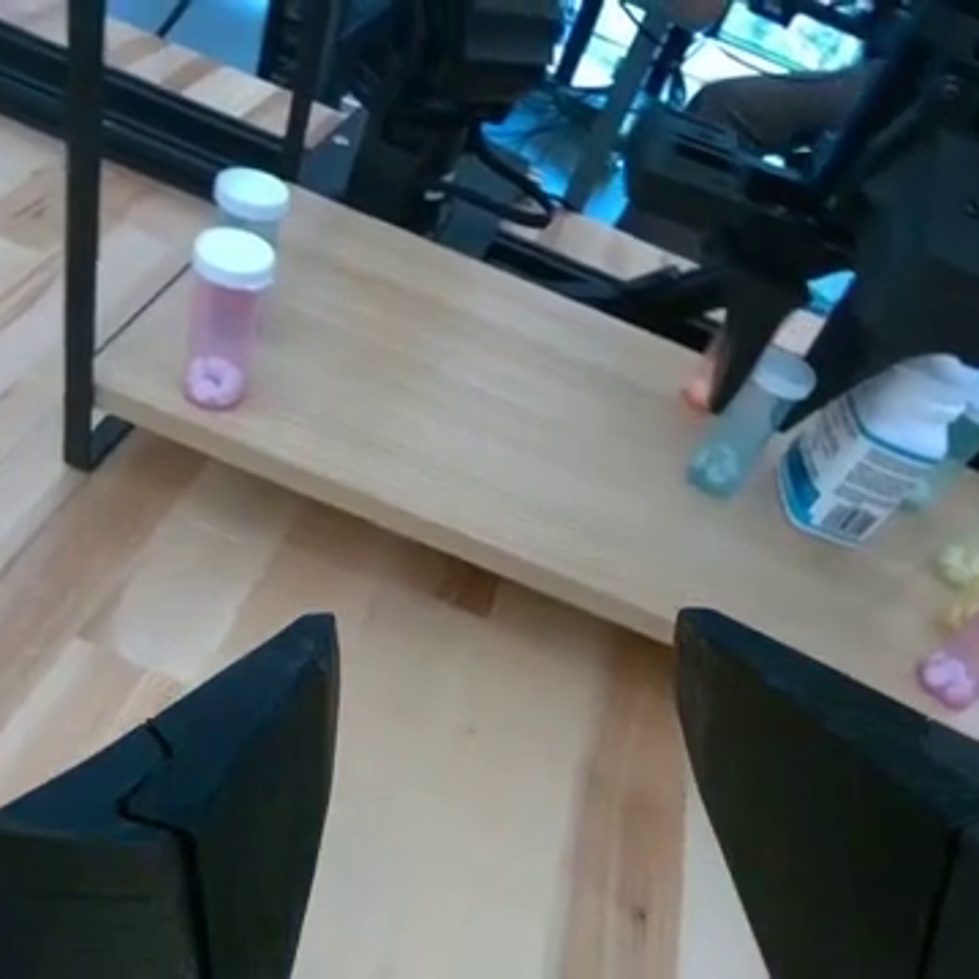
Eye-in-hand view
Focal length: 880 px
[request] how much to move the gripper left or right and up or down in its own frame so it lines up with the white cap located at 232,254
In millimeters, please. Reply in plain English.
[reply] It's 74 mm to the left and 32 mm up in the gripper's frame.
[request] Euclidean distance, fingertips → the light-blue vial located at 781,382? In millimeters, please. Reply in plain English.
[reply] 267 mm, roughly.
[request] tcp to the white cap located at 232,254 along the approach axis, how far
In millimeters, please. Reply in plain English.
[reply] About 200 mm along the axis.
